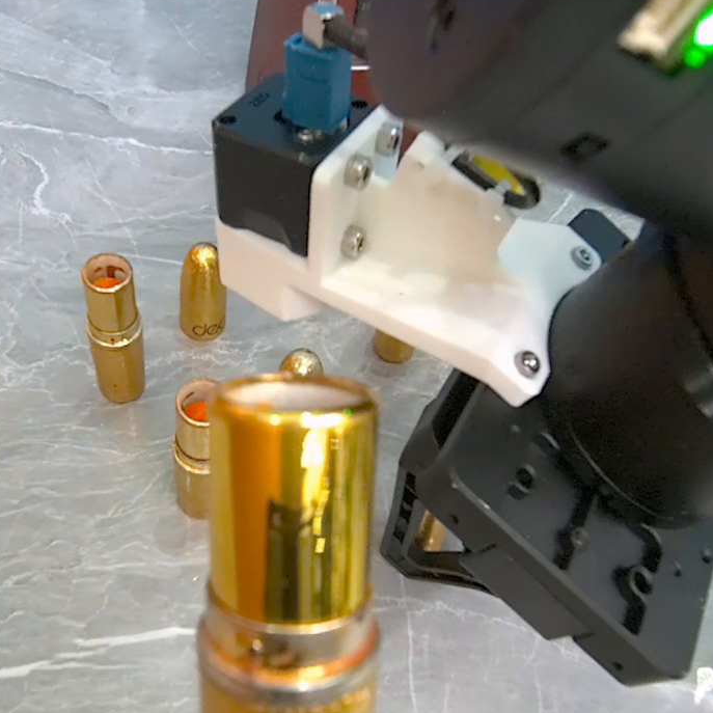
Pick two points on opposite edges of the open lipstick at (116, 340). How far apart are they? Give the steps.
Real size ≈ 5.7 cm
Edge pixels: (102, 253), (127, 403)
Size in pixels = √((127 - 102)² + (403 - 253)²) = 152 px
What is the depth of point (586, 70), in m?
0.06
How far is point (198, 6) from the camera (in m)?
0.41
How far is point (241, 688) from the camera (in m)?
0.07
